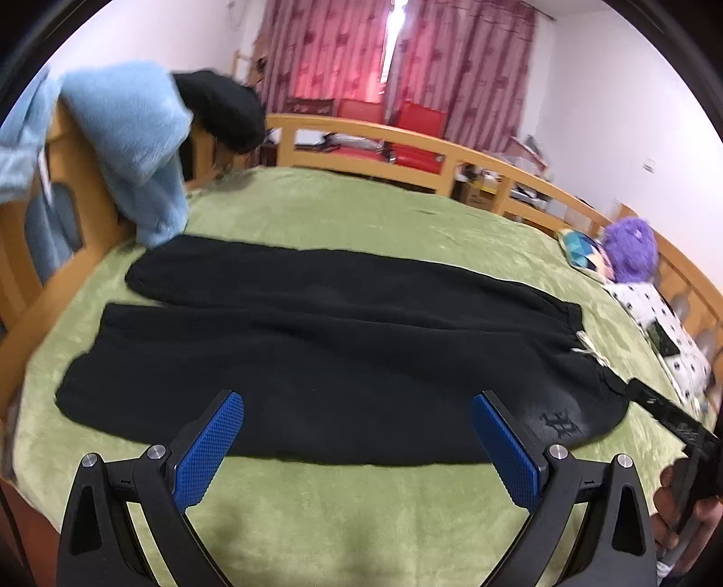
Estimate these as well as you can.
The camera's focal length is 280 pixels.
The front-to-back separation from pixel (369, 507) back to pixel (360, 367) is 0.12 metres.
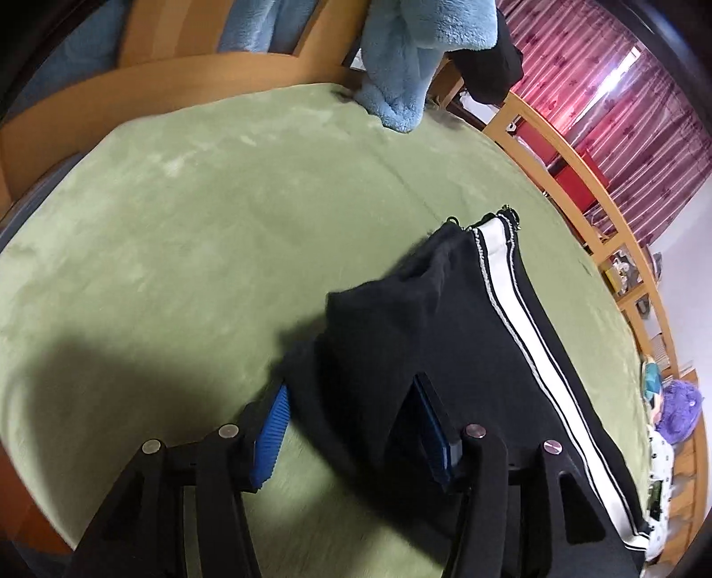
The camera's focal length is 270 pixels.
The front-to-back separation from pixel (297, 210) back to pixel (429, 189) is 0.13 metres.
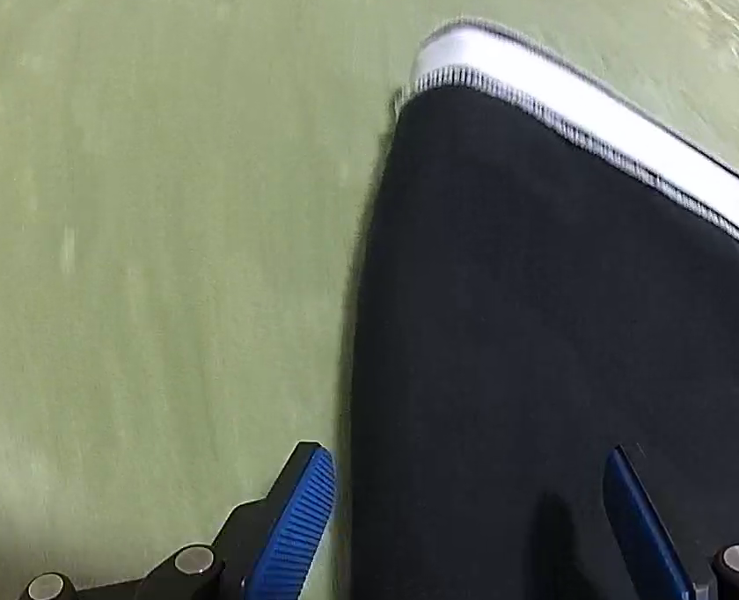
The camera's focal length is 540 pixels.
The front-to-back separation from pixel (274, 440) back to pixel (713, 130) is 0.22 metres.
